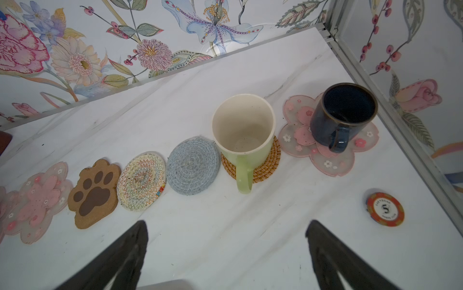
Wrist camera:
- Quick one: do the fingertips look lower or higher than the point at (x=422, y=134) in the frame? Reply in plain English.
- The fingertips are lower in the frame.
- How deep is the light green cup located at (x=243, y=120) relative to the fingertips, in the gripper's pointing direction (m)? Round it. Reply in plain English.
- Along the tool axis, the light green cup located at (x=243, y=120) sits beyond the tool tip by 0.18 meters.
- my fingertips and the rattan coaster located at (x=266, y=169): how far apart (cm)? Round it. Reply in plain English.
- From the end effector fingertips to the rattan coaster located at (x=266, y=169) it is 20 centimeters.
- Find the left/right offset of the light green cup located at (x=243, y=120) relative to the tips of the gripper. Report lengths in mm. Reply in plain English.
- The lateral shift required before the jaws line up with the light green cup located at (x=243, y=120) is 31 millimeters right.
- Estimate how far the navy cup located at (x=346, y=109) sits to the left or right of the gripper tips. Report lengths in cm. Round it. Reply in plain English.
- Compared with the fingertips, the navy cup located at (x=346, y=109) sits off to the side by 19 centimeters right.
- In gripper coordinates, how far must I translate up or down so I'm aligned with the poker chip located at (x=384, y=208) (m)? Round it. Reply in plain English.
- For the arm to point straight at the poker chip located at (x=384, y=208), its up/down shift in gripper coordinates is 0.09 meters down.
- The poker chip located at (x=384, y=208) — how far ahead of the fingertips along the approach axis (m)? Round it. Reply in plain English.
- For the fingertips to be even with the poker chip located at (x=384, y=208), the arm must advance 0.09 meters.
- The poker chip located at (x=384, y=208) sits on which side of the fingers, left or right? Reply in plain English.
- The poker chip located at (x=384, y=208) lies to the gripper's right.
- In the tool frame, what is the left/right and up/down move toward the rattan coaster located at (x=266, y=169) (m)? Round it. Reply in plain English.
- To line the gripper up with the rattan coaster located at (x=266, y=169) in its own frame, it should move 0.07 meters right and 0.08 meters down.
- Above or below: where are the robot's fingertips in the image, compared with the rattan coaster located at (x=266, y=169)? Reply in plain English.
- In the image, the robot's fingertips are below the rattan coaster located at (x=266, y=169).
